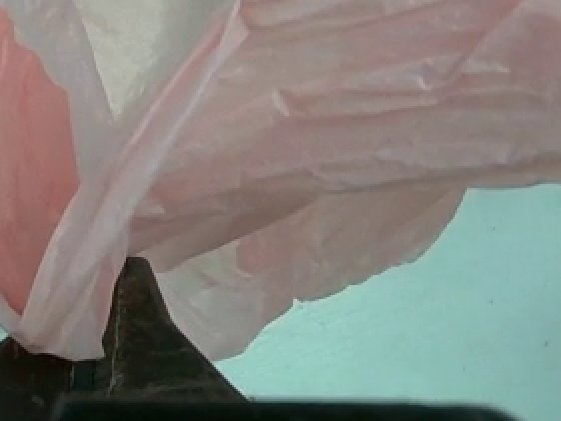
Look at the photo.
pixel (453, 3) camera depth (cm): 15.0
pixel (195, 17) behind pixel (297, 173) (depth) (cm): 17.8
Euclidean distance pixel (215, 193) to pixel (389, 279) (cm): 23.7
pixel (451, 43)–pixel (297, 173) distance (cm): 3.7
closest to lens, pixel (63, 381) or pixel (215, 193): pixel (63, 381)
sensor-to-pixel (389, 279) distance (cm): 36.4
